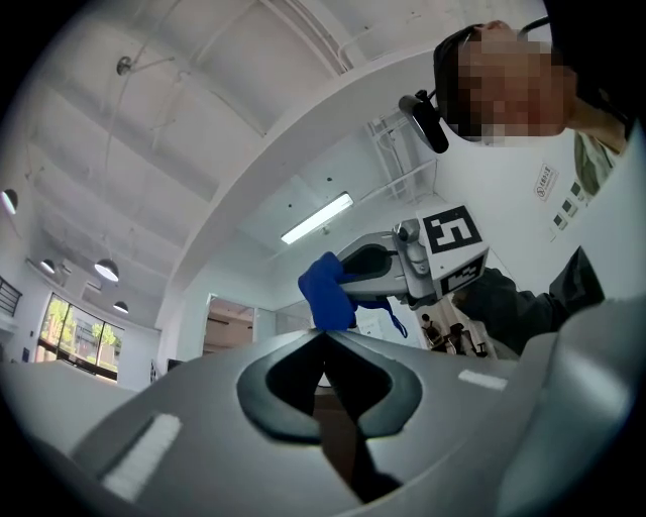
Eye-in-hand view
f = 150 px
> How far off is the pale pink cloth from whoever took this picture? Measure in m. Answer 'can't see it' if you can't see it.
can't see it
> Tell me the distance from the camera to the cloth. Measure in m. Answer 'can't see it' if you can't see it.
It's 0.164 metres away.
